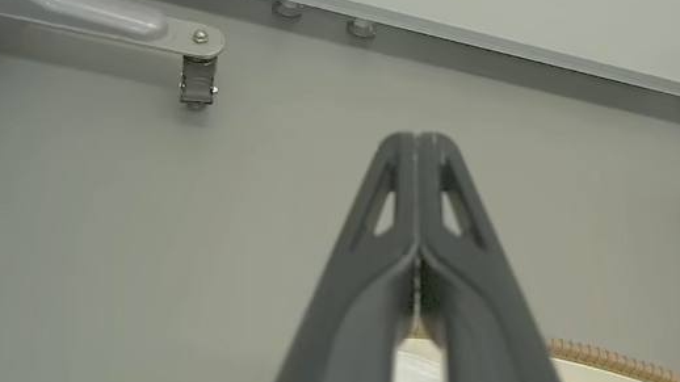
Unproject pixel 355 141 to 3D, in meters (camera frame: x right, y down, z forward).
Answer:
(0.019, -0.056, 0.699)

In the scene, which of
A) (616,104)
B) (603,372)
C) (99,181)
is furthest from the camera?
(616,104)

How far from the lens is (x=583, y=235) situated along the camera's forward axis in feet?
2.232

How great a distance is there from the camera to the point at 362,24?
2.633 ft

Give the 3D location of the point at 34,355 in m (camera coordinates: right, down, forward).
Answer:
(-0.225, 0.121, 0.513)

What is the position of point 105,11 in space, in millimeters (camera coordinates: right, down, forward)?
(-221, -172, 614)

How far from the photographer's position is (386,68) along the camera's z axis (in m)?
0.784

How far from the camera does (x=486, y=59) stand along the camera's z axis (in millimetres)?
836

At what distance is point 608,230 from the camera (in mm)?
692

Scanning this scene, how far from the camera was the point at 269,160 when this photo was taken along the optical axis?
2.171 feet

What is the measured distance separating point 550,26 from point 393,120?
0.706 ft

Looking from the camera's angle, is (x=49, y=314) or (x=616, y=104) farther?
(x=616, y=104)

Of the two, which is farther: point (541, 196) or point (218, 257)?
point (541, 196)

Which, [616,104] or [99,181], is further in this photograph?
[616,104]

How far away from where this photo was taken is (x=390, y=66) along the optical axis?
78.9 centimetres

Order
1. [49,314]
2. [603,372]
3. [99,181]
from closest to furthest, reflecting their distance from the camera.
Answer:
[603,372] → [49,314] → [99,181]

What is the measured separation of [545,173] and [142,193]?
434 millimetres

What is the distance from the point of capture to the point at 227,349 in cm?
54.1

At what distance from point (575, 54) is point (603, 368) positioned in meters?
0.441

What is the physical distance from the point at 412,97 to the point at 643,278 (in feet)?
1.067

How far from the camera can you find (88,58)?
2.289 feet

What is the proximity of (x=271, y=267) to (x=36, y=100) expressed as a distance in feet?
0.956

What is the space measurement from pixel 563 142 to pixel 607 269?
178mm
